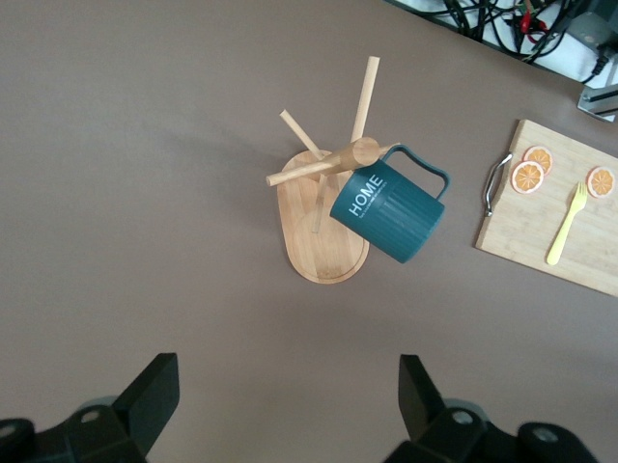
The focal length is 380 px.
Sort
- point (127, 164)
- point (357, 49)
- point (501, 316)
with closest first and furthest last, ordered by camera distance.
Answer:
point (127, 164), point (357, 49), point (501, 316)

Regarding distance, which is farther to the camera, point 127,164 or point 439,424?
point 127,164

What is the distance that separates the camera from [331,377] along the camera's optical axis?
650 mm

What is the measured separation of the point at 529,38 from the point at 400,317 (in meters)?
0.539

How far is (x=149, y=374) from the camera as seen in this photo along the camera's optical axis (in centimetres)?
13.1

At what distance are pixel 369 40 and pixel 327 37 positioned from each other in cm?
6.8

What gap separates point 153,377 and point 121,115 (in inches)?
20.90

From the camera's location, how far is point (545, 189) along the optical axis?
2.171 ft

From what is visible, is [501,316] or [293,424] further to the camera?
[501,316]

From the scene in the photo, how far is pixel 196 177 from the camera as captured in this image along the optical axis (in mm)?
578

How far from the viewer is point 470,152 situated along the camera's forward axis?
2.130ft

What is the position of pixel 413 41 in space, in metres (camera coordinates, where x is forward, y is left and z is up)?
(0.612, -0.168, 0.319)

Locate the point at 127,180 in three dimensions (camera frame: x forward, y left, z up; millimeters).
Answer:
(562, 278, 83)

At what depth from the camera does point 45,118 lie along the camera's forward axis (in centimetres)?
53.4

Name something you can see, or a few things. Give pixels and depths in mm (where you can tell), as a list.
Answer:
- cup (389,210): 368 mm
- rack (323,222)

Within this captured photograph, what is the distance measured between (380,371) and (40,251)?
0.582m

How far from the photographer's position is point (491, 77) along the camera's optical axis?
640 mm

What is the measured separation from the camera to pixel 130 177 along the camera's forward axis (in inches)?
22.12
